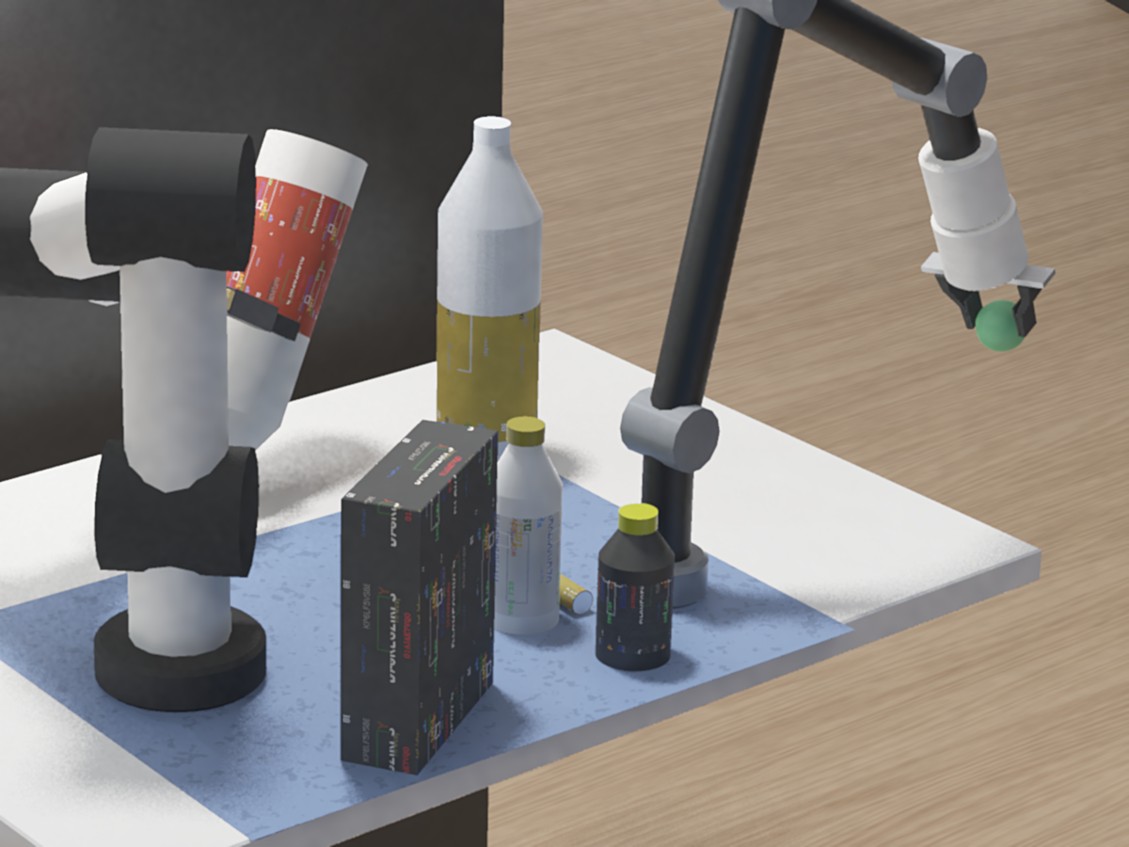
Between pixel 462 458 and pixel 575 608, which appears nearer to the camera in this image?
pixel 462 458

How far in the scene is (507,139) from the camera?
2.900 m

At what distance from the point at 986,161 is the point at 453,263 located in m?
0.453

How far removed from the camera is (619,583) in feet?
8.649

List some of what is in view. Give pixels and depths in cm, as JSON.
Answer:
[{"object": "bottle", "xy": [286, 273], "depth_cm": 287.4}, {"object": "box", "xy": [418, 595], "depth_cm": 244.4}]

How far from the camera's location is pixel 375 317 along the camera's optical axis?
3.311 metres

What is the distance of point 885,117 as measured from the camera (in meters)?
7.095

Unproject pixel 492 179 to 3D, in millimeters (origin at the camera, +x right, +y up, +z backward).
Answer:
(-60, 203, -2895)

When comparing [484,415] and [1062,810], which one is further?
[1062,810]

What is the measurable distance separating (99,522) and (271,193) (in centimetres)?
44.3

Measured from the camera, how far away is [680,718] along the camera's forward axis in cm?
462.3

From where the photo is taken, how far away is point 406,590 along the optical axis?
244.6 cm

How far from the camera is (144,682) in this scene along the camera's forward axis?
2.570m

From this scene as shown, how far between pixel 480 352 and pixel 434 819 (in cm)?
79.7

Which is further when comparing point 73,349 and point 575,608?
point 73,349

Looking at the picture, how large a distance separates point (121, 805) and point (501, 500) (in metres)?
0.407

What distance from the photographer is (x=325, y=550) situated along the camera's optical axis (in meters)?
2.851

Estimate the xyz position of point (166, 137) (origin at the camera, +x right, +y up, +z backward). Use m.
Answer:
(-0.282, 0.202, -2.466)
